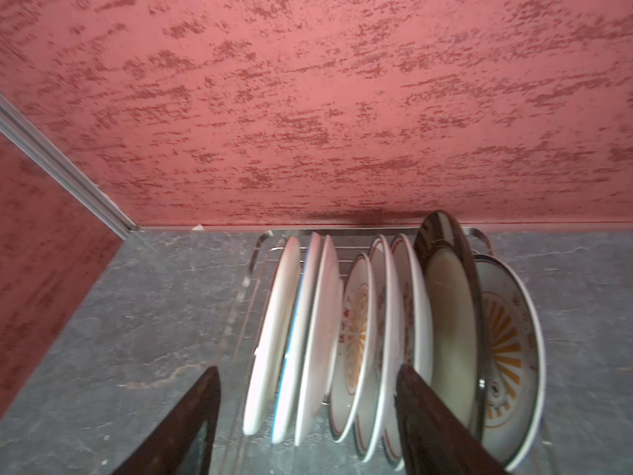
the point at column 66, row 276 camera range ... 0.577 m.
the point at column 417, row 208 depth (from camera) ... 0.484 m.
viewer distance to the plate rims located at column 320, row 337 ... 0.215 m.
the point at column 62, row 156 depth estimate ... 0.539 m.
distance from camera to the point at column 57, row 204 ... 0.556 m.
the point at column 483, row 208 or the point at column 330, row 279 nearer camera ... The point at column 330, row 279.
the point at column 169, row 158 depth (from camera) ... 0.490 m.
